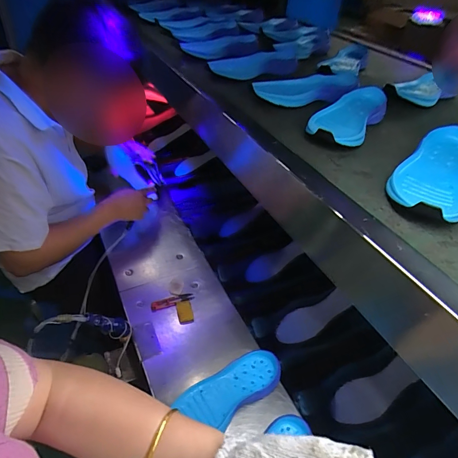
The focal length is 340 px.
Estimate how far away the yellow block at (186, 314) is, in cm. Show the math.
Edge pixels: (181, 300), (187, 324)
Physical size across the view ~ 5.5 cm
Size in pixels = sqrt((187 - 181)**2 + (324 - 300)**2) = 25 px
Distance from the camera = focal length * physical size / size in pixels = 340 * 5.5 / 25 = 74.8 cm
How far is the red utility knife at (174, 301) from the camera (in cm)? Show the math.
Edge pixels: (150, 307), (193, 294)
Physical size across the view ~ 10.6 cm
Size in pixels = sqrt((193 - 150)**2 + (307 - 294)**2) = 45 px
Distance from the camera = focal length * physical size / size in pixels = 340 * 10.6 / 45 = 80.1 cm
